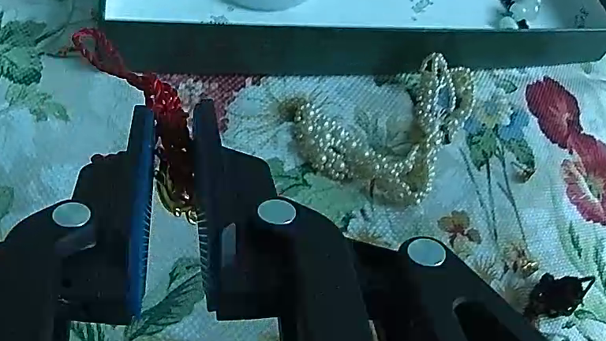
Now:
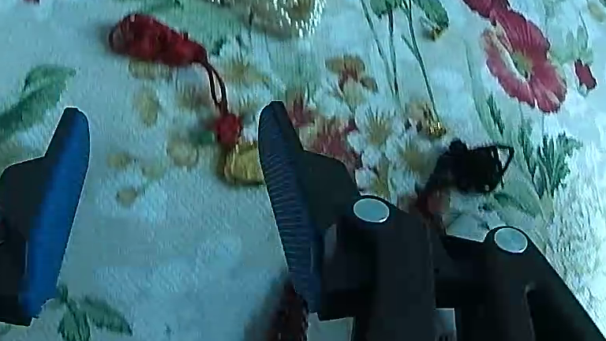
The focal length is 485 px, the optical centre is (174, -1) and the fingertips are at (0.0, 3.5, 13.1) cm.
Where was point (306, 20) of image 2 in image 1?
[424, 189]
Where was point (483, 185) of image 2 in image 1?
[567, 308]
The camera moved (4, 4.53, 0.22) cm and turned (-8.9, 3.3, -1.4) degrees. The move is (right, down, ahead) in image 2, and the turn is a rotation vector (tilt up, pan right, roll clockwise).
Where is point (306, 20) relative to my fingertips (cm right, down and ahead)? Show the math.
Same point in image 1: (424, 189)
Lens distortion: too large to triangulate
Estimated depth ~ 18.5 cm
Right of the camera ~ 5.2 cm
Down from the camera ~ 0.8 cm
Offset = (right, down, depth) - fingertips = (5.2, 0.8, 18.5) - (0.0, 3.5, 13.1) = (5.2, -2.7, 5.4) cm
Is that point where the fingertips would close? no
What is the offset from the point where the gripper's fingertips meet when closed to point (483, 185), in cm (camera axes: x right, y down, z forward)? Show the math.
Same point in image 1: (567, 308)
Lens distortion: too large to triangulate
Estimated depth ~ 15.2 cm
Right of the camera ~ 12.2 cm
Down from the camera ~ 7.3 cm
Offset = (right, down, depth) - fingertips = (12.2, 7.3, 15.2) - (0.0, 3.5, 13.1) = (12.2, 3.8, 2.1) cm
Is that point where the fingertips would close? no
